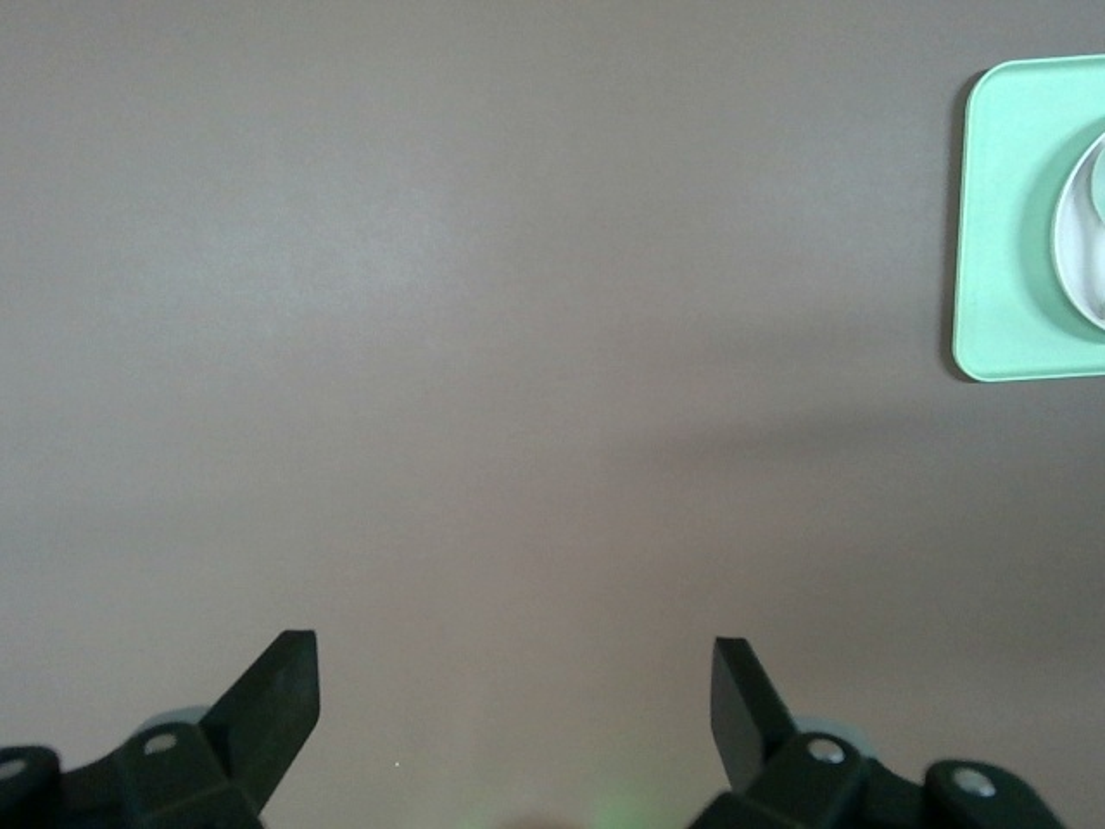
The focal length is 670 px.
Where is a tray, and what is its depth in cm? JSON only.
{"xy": [1033, 111], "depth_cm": 55.8}
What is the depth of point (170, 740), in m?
0.106
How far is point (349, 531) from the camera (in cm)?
63.5
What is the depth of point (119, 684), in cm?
66.7
